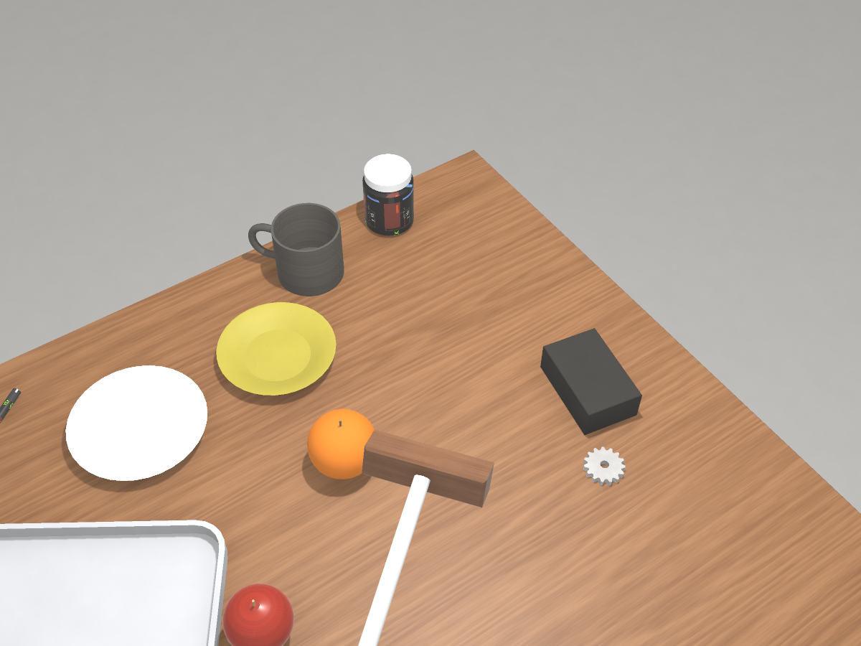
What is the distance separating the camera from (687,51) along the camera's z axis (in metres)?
3.245

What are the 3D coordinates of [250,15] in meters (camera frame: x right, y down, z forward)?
(-0.579, -0.987, 3.354)

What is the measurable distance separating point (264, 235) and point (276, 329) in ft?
4.807

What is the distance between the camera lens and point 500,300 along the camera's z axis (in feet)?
4.377

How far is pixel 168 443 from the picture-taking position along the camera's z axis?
1.187 m

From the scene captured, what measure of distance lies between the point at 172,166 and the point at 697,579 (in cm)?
217.3

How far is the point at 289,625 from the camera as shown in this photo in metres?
1.012

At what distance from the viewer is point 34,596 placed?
1.069 metres

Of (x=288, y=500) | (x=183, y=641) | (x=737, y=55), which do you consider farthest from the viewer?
(x=737, y=55)

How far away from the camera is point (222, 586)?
3.493ft

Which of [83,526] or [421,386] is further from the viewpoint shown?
[421,386]

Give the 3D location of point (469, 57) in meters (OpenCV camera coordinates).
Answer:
(0.120, -0.819, 3.219)

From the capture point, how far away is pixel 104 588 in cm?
107.5

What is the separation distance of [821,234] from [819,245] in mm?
44

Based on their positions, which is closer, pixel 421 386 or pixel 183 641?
pixel 183 641

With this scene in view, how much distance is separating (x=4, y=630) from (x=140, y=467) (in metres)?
0.213

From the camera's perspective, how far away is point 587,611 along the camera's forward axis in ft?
3.492

